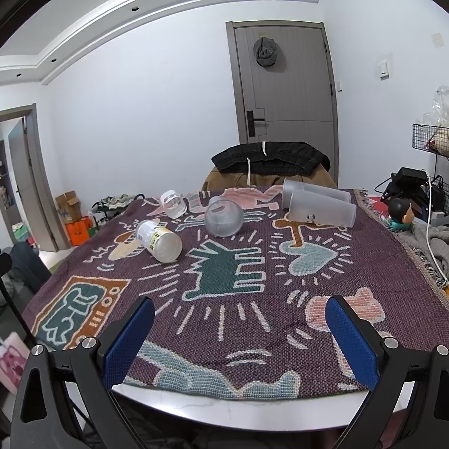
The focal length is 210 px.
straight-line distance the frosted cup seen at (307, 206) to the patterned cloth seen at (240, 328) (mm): 304
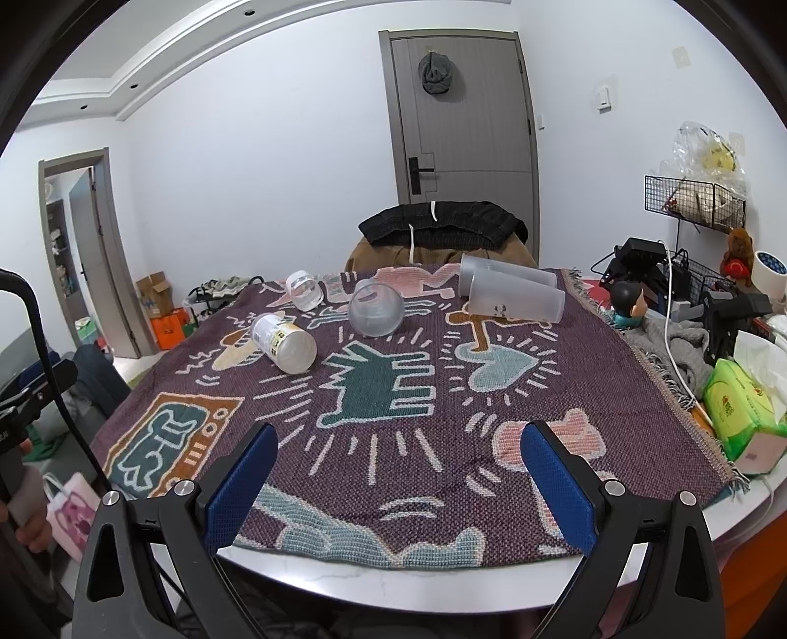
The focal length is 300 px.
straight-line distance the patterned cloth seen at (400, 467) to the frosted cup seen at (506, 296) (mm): 310
